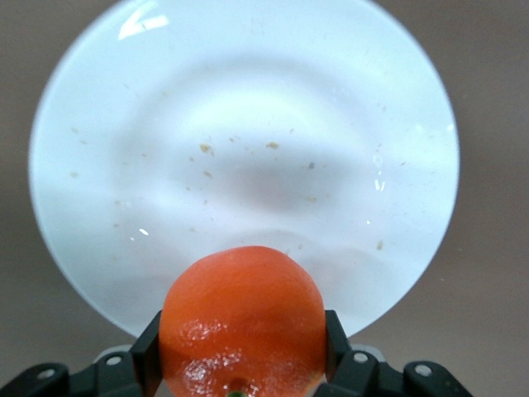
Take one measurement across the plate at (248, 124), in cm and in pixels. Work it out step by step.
Real span ≈ 22.9 cm
Opposite edges: (29, 168), (458, 168)
Apparent span = 458 − 29 = 429 px
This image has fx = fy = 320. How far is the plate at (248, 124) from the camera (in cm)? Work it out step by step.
Distance = focal length × real span ÷ apparent span = 320 × 22.9 ÷ 429 = 17.1 cm
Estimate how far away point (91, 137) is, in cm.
16.2
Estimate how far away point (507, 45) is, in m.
0.179
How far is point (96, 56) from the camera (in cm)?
14.3
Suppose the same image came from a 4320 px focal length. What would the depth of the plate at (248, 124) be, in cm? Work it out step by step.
Distance = focal length × real span ÷ apparent span = 4320 × 22.9 ÷ 429 = 230.6 cm
